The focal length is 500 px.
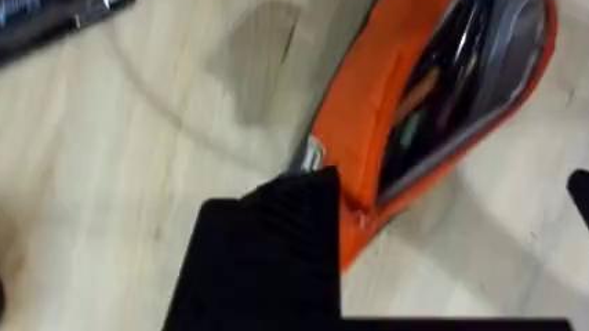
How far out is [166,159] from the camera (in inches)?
14.70

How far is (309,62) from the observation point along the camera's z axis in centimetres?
35.0

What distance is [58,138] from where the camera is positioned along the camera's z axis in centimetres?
37.0

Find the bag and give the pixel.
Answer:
(435, 83)

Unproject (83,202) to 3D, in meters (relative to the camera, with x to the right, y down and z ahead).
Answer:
(-0.153, 0.026, 0.385)

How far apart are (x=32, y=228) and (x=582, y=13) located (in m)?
0.428

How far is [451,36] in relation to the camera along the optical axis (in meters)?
0.309

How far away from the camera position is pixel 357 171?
0.273 m

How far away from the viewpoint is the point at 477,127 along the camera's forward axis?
0.266 metres

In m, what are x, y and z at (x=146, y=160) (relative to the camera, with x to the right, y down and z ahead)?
(-0.105, -0.004, 0.374)

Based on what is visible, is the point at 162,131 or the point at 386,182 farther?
the point at 162,131

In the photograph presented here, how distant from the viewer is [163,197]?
0.382 m

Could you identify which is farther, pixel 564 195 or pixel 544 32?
pixel 564 195

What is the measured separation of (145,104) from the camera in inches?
14.23

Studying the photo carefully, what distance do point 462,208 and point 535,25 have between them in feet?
0.523

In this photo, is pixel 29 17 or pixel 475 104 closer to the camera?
pixel 29 17

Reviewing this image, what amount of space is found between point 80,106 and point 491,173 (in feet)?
0.991

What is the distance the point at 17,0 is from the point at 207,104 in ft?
0.414
